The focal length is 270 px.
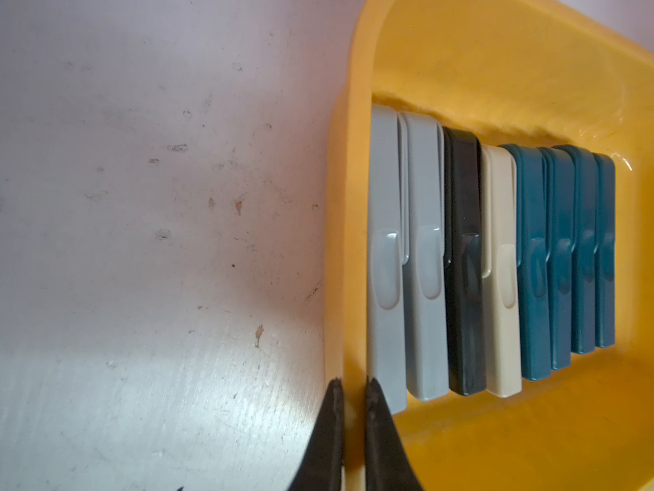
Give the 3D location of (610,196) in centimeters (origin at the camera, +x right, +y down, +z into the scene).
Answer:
(21.6, -3.5, 19.0)

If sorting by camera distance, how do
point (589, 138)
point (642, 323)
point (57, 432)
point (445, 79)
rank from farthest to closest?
point (642, 323) > point (589, 138) > point (445, 79) > point (57, 432)

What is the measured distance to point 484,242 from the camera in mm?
156

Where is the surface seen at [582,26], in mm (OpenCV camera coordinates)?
(117, -94, 114)

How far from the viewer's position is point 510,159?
6.26 inches

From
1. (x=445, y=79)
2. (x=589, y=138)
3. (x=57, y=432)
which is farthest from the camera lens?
(x=589, y=138)

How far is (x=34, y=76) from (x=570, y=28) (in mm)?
224

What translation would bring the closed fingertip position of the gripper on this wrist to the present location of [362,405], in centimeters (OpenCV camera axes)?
(0.3, -0.2, -0.9)

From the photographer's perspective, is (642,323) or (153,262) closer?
(153,262)

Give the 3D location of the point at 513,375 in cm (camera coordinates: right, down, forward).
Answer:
(11.4, 7.4, 15.9)

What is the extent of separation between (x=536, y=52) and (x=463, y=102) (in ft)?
0.144

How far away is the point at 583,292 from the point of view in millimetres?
186

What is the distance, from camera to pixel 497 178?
15.5 cm

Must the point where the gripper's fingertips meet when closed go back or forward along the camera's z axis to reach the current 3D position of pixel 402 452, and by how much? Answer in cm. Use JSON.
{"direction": "back", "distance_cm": 3.2}

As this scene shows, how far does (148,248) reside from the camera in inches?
5.06

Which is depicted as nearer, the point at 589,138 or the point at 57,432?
the point at 57,432

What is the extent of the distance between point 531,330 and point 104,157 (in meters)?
0.247

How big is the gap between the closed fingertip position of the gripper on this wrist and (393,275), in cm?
5.7

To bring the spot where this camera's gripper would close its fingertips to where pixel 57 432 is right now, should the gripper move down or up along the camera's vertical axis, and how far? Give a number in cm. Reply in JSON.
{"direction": "down", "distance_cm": 2.2}

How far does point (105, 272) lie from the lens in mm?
124

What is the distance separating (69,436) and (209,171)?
0.386 ft

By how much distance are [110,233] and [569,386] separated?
0.330 meters

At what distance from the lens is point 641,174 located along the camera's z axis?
231 millimetres

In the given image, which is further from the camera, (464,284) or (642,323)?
(642,323)

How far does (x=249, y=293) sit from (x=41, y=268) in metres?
0.078

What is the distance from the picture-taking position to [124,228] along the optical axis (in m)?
0.125

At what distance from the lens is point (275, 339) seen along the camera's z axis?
14.8 centimetres
